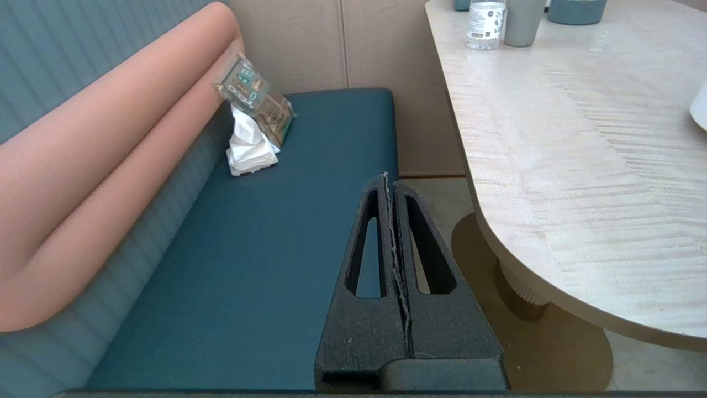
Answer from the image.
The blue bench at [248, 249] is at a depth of 81 cm.
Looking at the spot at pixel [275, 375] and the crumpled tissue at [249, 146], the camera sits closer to the spot at pixel [275, 375].
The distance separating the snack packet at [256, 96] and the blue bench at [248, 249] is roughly 52 cm.
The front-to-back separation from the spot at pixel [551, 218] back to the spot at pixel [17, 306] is 11 cm.
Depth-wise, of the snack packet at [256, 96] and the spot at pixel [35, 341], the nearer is the spot at pixel [35, 341].
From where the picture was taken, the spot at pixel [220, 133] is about 113 cm away.
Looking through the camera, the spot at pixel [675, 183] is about 40 cm away.
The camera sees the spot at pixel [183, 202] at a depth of 92 cm.
